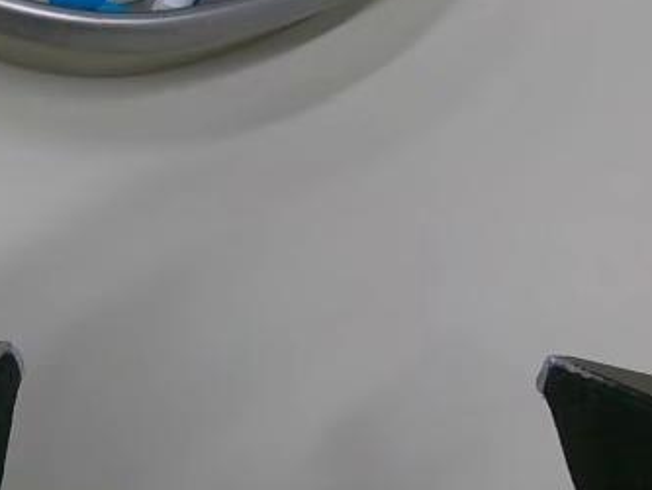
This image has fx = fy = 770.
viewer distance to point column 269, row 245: 15.6 centimeters.
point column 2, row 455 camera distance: 8.9 centimeters.
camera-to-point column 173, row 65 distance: 16.3 centimeters.
